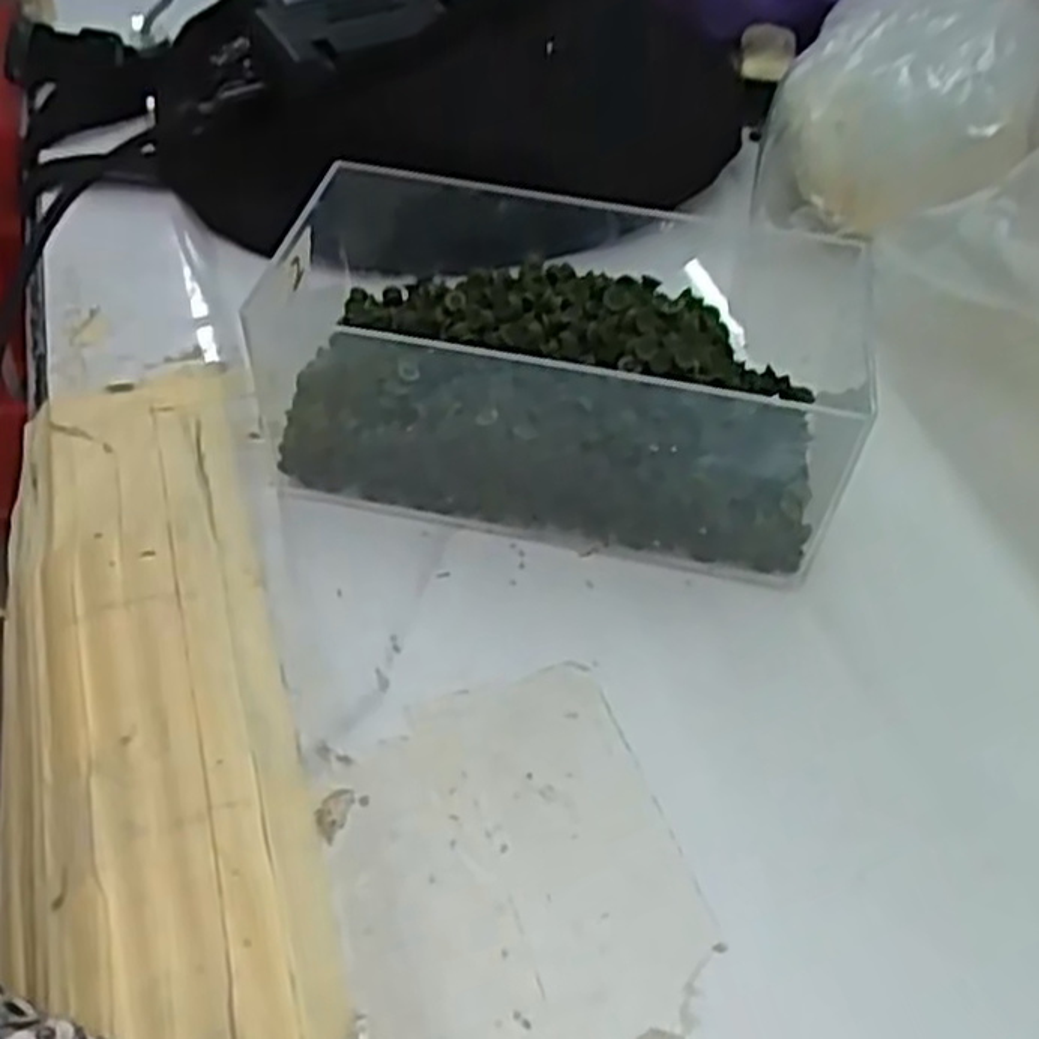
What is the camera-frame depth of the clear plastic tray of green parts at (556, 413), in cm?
36.0
